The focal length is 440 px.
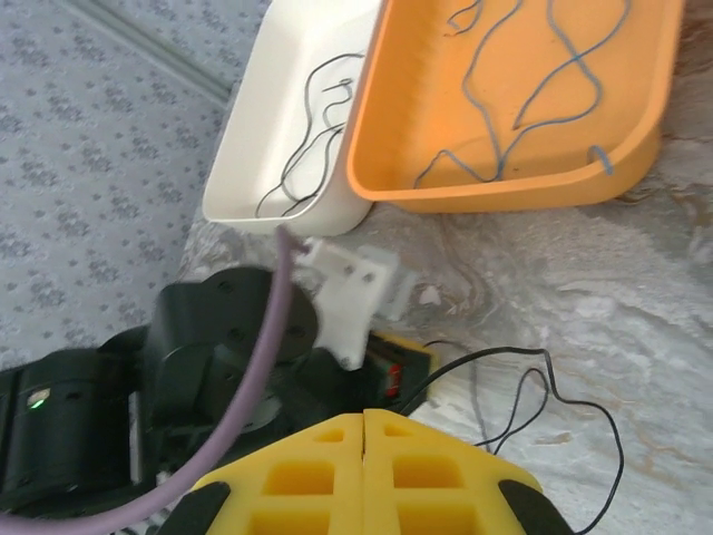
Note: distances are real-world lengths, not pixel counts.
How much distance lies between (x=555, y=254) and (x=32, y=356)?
2.393ft

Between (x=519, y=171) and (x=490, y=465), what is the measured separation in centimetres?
32.8

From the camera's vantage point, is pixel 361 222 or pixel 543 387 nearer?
pixel 543 387

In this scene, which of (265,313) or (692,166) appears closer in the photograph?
(265,313)

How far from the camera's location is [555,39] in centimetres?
36.8

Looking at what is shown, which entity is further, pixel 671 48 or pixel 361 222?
pixel 361 222

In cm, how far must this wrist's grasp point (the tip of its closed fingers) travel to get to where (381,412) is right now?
0.8

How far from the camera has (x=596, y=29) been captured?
34.4cm

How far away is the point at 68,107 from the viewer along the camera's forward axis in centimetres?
69.3

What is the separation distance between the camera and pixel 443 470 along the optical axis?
7.1 cm

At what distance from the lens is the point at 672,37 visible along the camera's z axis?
238 millimetres

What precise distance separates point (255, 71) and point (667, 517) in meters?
0.643

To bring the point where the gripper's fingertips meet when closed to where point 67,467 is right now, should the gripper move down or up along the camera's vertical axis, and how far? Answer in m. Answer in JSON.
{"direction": "down", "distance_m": 0.047}

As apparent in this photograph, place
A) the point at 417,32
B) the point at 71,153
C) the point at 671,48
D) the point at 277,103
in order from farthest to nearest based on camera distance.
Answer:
the point at 71,153 → the point at 277,103 → the point at 417,32 → the point at 671,48

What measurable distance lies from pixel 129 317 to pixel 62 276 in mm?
122

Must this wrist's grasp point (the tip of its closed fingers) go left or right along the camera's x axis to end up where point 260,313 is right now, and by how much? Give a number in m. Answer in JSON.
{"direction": "left", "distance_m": 0.044}

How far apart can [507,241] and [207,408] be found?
0.849 ft

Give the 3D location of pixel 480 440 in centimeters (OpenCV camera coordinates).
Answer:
(8.8, 12.4, 31.1)

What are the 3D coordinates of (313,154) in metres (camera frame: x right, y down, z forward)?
(-0.058, -0.148, 0.566)

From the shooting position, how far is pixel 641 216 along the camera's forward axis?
0.289 m

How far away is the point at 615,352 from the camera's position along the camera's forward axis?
0.903 feet

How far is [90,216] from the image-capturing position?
0.712 m

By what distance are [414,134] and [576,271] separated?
21.2 centimetres

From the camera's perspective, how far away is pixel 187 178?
0.835 metres

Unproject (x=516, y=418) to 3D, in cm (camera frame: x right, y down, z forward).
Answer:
(11.1, 10.6, 30.4)

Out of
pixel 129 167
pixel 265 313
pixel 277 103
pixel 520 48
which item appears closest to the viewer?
pixel 265 313

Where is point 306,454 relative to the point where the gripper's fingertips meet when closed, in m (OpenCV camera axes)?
(-0.010, -0.004, -0.021)
